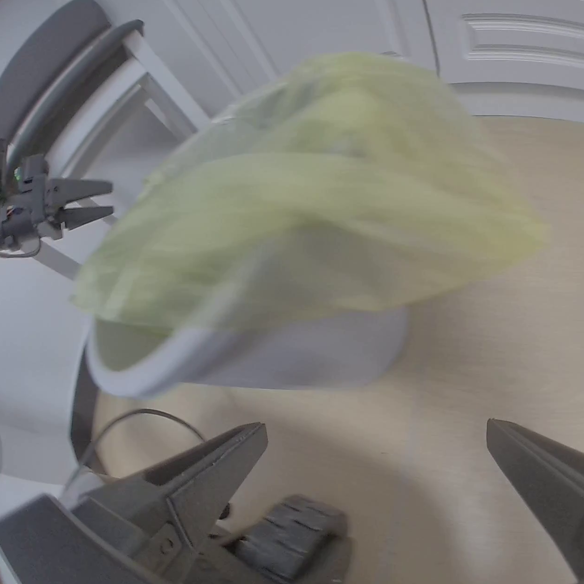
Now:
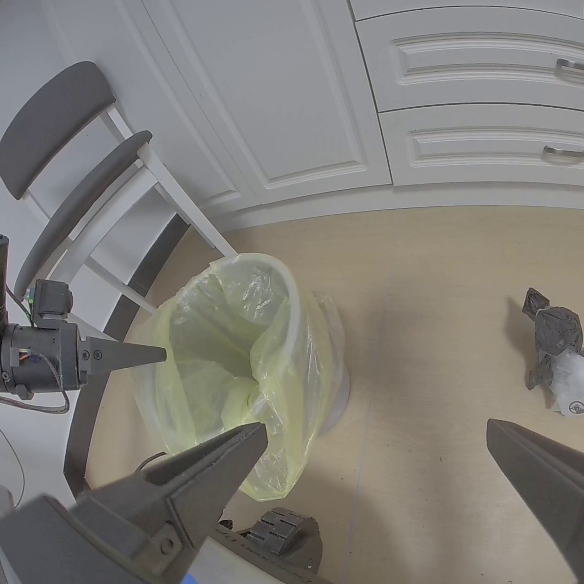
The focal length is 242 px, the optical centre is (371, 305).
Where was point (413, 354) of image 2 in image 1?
[485, 279]
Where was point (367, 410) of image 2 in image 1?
[422, 356]
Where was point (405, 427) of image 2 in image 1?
[478, 380]
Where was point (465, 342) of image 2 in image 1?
[554, 266]
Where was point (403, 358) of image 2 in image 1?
[471, 284]
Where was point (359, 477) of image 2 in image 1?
[409, 453]
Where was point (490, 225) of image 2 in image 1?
[562, 137]
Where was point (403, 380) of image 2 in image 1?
[473, 314]
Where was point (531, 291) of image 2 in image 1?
out of view
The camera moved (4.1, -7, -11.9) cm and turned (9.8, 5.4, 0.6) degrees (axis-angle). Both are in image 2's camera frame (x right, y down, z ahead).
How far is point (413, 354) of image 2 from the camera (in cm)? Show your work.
Match in image 1: (485, 279)
Lens distortion: too large to triangulate
Depth by eye ≈ 41.7 cm
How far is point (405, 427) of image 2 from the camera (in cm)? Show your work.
Match in image 1: (478, 380)
Lens distortion: too large to triangulate
Depth by eye ≈ 35.6 cm
